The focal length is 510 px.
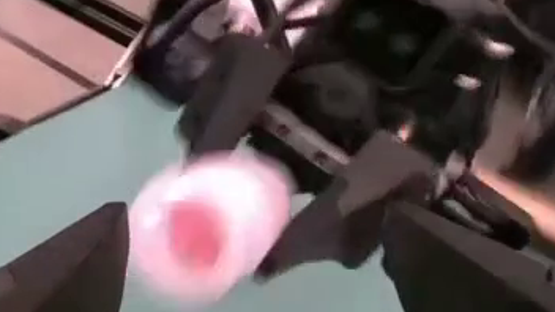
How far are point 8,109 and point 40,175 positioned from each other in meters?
1.560

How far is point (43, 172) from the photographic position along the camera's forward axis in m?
0.438

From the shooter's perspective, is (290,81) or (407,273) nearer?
(407,273)

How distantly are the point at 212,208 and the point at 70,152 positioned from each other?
39.0cm

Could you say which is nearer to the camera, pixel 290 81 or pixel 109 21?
pixel 290 81

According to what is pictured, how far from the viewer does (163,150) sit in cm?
53.4

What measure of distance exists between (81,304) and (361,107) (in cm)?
16.4

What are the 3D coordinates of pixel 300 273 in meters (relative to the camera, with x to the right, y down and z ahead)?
(0.018, 0.105, 0.473)

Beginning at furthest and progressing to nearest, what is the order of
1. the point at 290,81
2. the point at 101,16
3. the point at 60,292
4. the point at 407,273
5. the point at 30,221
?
the point at 101,16
the point at 30,221
the point at 290,81
the point at 407,273
the point at 60,292

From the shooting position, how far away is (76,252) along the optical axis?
76 millimetres

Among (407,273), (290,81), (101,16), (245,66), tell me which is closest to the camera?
(407,273)

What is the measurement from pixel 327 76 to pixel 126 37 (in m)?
0.549

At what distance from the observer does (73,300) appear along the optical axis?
0.072 m

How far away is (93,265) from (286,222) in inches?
3.50

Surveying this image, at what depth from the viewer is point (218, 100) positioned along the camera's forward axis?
18.3cm

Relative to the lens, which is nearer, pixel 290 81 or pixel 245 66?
pixel 245 66

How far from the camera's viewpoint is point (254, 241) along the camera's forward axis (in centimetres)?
14.0

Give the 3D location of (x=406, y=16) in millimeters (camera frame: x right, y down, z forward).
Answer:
(50, -55, 208)

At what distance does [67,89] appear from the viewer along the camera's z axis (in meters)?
2.013

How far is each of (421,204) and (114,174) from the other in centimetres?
34.6

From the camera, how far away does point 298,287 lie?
45.8 cm

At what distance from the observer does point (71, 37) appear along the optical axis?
237.8 centimetres

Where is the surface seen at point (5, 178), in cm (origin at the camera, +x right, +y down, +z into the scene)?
(-23.5, 2.0, 41.4)
